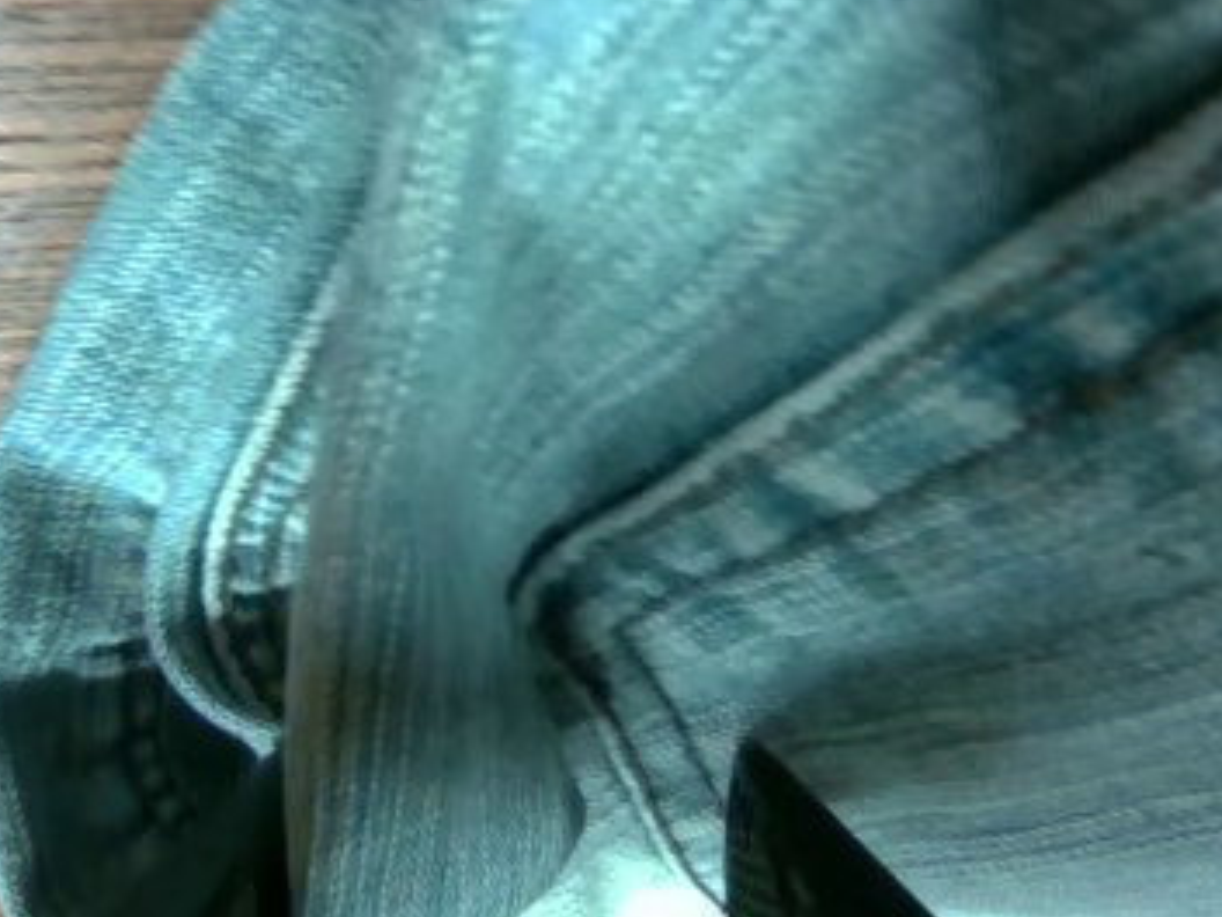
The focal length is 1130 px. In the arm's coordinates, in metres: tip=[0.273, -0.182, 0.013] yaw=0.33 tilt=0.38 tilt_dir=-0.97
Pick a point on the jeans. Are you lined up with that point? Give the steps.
Jeans: at (852, 300)
Where the gripper would land: (504, 618)
Error right in the picture ≈ 0.027 m
Error up in the picture ≈ 0.037 m
Picture right, in the arm's axes = (cos(yaw), sin(yaw)) = (cos(0.33), sin(0.33)) = (0.946, 0.324)
Picture up, in the arm's axes = (-sin(yaw), cos(yaw)) = (-0.324, 0.946)
Move = error right × picture right + error up × picture up = 0.027 × (0.946, 0.324) + 0.037 × (-0.324, 0.946) = (0.014, 0.044) m
Goal = tip + move = (0.273, -0.182) + (0.014, 0.044) = (0.287, -0.138) m
Distance to move = √(0.014² + 0.044²) = 0.046 m
Lined up (within 0.02 m)? 0.046 ≥ 0.02, so no
